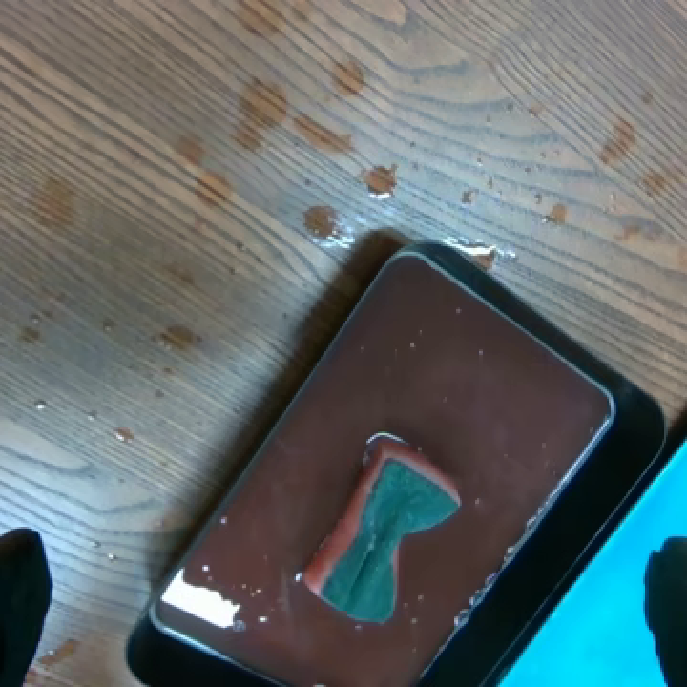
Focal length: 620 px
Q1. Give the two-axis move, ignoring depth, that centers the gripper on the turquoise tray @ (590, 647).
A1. right by 15.8 centimetres; down by 28.3 centimetres

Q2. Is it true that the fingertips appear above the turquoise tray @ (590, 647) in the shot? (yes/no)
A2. yes

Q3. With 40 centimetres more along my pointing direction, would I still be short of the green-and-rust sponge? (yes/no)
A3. no

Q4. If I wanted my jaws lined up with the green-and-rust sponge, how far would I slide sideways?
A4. right by 3.0 centimetres

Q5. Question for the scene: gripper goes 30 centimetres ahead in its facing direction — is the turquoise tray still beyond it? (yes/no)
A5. no

